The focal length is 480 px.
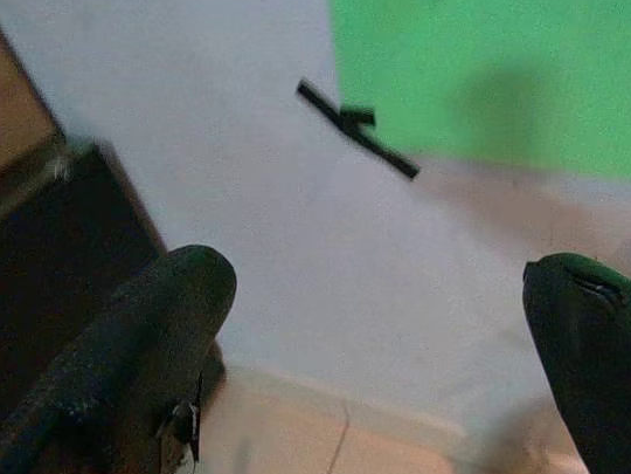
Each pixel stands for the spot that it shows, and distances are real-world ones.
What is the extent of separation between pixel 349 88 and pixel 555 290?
315mm

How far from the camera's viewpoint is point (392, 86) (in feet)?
1.171

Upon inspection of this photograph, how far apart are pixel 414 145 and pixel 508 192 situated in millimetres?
87

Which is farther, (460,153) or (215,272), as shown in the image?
(460,153)

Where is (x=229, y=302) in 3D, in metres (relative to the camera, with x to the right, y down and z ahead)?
(-0.018, 0.014, 0.103)

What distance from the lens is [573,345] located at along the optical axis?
0.078 meters

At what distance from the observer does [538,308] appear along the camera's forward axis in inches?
3.62

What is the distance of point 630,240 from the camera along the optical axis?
37.0 cm

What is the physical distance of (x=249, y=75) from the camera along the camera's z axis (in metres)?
0.408

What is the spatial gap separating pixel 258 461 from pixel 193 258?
806 mm

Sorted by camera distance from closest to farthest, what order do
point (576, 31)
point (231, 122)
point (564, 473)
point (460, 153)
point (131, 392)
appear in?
point (131, 392) → point (576, 31) → point (460, 153) → point (231, 122) → point (564, 473)

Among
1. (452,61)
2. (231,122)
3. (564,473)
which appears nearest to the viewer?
(452,61)

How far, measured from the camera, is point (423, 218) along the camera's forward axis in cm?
44.4

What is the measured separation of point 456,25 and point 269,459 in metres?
0.734

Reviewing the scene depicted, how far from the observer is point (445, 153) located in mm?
382

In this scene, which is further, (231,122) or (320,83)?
(231,122)

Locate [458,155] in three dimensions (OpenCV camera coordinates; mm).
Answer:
(115, -66, 376)

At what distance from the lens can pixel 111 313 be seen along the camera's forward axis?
73mm

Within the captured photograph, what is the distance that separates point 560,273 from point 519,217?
0.338 meters

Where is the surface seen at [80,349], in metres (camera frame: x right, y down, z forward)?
(-0.032, 0.015, 0.066)

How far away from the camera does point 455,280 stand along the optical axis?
49.3cm

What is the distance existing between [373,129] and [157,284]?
33.5 cm

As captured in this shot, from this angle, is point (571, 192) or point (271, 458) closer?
point (571, 192)
